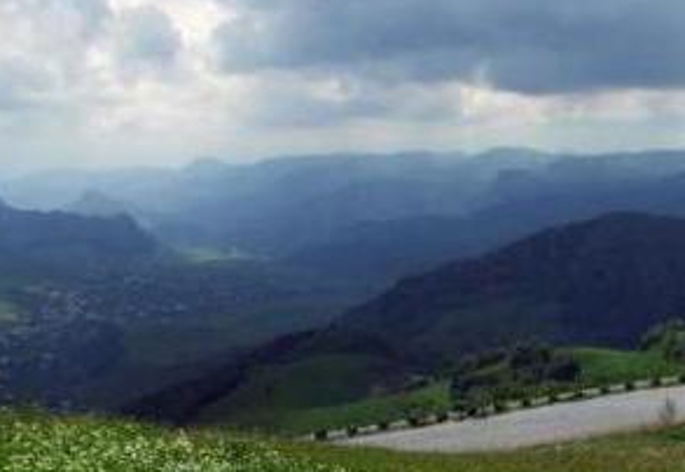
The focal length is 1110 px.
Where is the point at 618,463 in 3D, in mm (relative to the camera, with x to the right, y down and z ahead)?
(10876, 9038, 42683)

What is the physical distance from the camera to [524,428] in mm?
73612

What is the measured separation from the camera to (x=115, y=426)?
116ft

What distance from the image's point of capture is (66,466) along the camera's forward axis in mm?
21911

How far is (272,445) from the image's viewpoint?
128 ft

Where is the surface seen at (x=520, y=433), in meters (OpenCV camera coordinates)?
(11.69, 13.05, 71.92)

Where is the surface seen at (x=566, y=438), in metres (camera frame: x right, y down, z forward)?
(14.30, 12.95, 69.37)

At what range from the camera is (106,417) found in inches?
1549

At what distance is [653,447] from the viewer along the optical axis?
178ft

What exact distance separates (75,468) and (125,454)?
5078mm

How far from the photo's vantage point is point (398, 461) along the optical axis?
1522 inches

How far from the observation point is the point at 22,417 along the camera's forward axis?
116 ft

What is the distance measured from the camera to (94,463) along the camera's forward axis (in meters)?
23.2
